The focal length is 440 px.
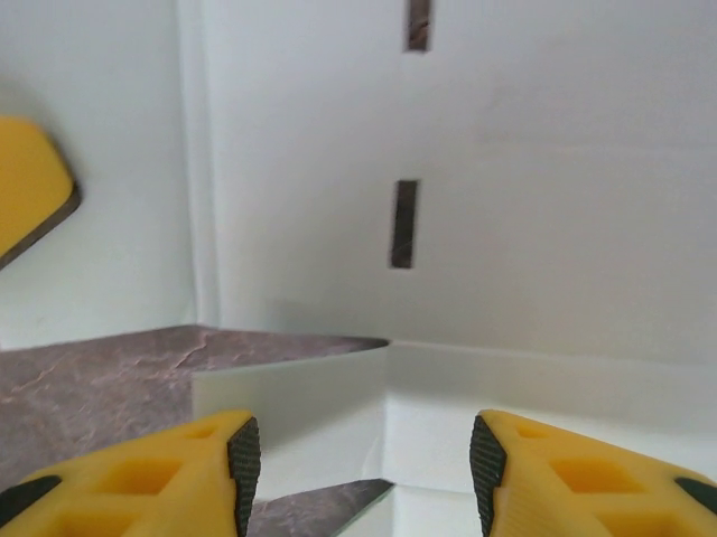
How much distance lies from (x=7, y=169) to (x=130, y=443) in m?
0.052

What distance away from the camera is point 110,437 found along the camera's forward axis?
16.7cm

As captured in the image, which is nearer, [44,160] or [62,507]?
[62,507]

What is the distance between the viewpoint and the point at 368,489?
0.468 feet

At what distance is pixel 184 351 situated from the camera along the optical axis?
0.153m

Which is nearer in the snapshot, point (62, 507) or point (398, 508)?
point (62, 507)

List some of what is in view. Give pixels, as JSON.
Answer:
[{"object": "white inner wall", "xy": [538, 168]}]

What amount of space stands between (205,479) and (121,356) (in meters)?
0.115

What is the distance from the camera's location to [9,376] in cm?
17.6

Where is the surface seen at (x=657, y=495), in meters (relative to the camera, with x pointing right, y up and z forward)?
(0.040, -0.031, 0.059)

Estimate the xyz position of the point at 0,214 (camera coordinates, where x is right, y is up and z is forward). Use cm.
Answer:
(-6.1, 0.9, 7.4)

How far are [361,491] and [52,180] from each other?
0.124 meters

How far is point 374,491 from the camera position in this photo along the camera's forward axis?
0.142m

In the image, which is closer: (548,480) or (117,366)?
(548,480)

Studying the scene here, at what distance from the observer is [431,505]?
0.449ft

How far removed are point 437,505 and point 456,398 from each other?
4.0 centimetres

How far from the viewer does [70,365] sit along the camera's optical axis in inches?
6.57

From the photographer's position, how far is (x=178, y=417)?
0.157 meters
